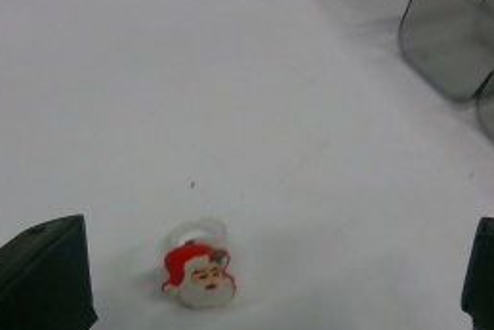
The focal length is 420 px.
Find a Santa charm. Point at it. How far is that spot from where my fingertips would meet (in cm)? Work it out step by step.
Where the fingertips would meet: at (273, 247), depth ≈ 11.4 cm
Santa charm: at (201, 283), depth ≈ 13.1 cm
Forward = object depth - fingertip depth = 13.1 - 11.4 = 1.7 cm
Right of the fingertips ≈ -2.1 cm
Down from the fingertips ≈ 1.3 cm
Straight-line distance = √(forward² + right² + down²) = √(1.7² + (-2.1)² + 1.3²) = 3.0 cm
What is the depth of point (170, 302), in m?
0.140
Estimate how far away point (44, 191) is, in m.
0.160
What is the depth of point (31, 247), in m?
0.073
